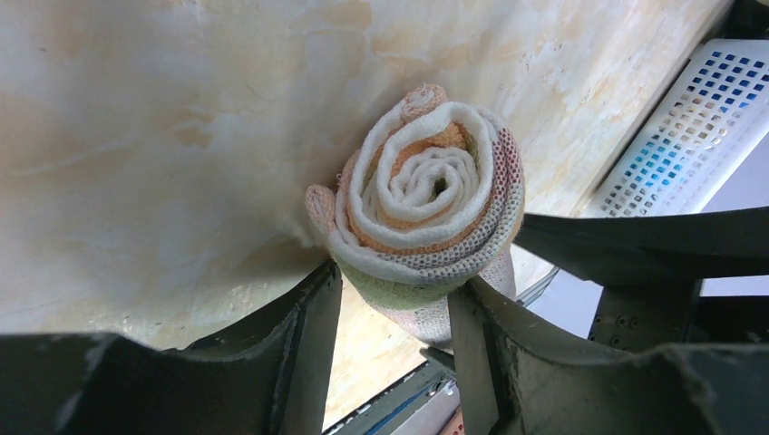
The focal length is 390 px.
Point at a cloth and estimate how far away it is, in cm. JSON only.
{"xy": [417, 222], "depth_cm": 10.4}
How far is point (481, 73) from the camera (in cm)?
14.8
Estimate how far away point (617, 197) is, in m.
0.510
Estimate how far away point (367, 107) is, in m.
0.114
